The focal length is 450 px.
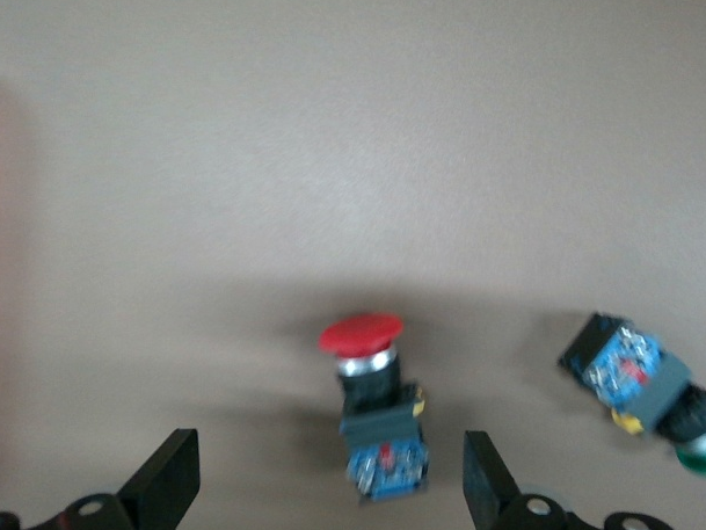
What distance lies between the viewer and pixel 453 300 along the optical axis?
0.221 meters

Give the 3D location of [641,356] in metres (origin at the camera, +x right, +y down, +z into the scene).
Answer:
(0.131, 0.041, 0.199)

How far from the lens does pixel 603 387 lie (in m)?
0.199

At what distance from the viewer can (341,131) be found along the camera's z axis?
8.58 inches

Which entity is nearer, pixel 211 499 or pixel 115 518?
pixel 115 518

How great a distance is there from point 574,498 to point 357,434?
0.402 feet

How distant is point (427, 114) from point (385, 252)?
0.069m

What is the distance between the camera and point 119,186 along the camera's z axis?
0.728 ft

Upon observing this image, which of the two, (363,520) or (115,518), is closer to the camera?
(115,518)

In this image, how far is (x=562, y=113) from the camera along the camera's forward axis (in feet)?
0.705

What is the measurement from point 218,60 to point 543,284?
0.630 feet

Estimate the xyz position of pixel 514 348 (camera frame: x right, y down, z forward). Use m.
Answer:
(0.080, 0.042, 0.222)

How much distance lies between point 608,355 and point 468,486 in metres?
0.101

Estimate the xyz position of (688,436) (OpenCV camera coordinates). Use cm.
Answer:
(14.9, 7.6, 19.4)

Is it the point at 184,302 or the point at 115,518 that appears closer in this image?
the point at 115,518

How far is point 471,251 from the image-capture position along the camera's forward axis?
220 millimetres

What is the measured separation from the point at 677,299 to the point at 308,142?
0.198 metres

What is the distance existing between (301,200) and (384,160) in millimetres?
44

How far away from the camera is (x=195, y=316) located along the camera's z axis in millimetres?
224

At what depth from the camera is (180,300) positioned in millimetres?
224

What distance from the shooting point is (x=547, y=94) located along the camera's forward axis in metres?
0.215
